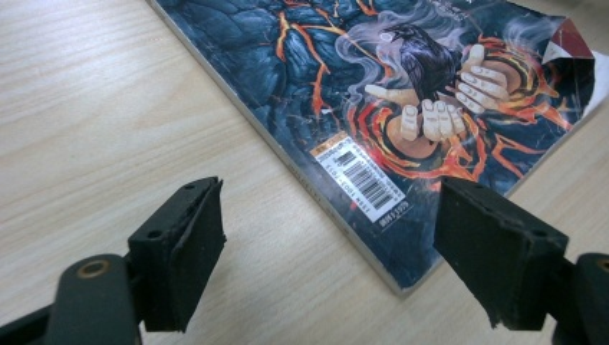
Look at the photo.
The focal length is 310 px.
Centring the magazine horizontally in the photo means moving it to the left.
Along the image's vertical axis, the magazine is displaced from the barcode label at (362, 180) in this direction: up.
